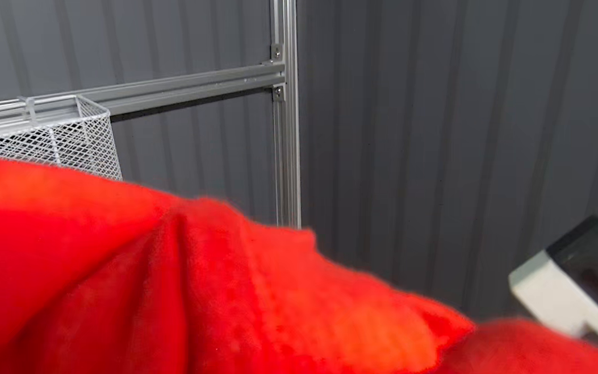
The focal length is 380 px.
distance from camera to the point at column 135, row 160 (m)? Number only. 0.52
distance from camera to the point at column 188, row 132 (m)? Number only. 0.58
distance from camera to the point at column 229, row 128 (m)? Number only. 0.64
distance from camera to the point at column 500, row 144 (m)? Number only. 0.54
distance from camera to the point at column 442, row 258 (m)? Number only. 0.63
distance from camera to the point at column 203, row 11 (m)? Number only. 0.55
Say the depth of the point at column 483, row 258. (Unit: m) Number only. 0.59
